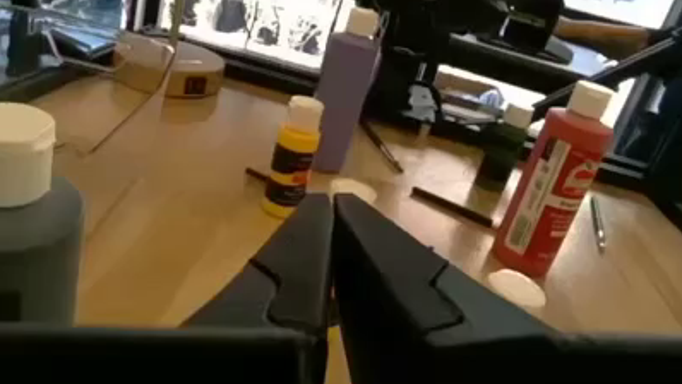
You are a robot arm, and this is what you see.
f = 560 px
the bottle at 573,141 or the white cap at 2,138 closer to fingers Answer: the white cap
